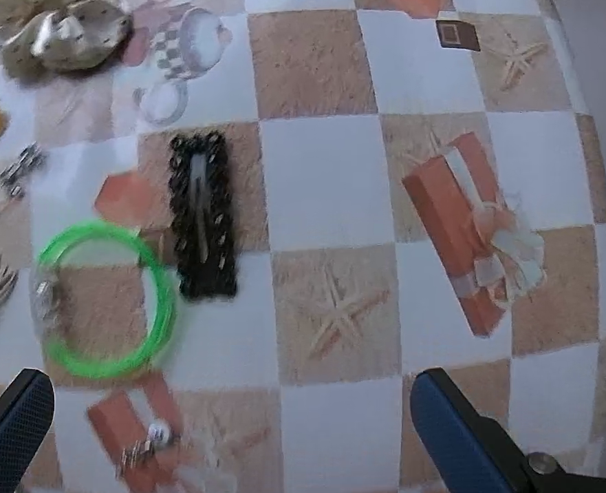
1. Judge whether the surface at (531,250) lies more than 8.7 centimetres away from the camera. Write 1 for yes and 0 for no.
1
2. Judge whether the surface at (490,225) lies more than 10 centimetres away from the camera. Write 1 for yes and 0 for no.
1
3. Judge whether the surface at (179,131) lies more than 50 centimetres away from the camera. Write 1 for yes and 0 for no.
0
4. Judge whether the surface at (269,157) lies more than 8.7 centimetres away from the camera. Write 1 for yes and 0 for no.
1
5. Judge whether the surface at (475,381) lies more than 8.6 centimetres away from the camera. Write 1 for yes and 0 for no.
1
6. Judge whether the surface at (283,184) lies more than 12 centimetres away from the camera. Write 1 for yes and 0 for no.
1
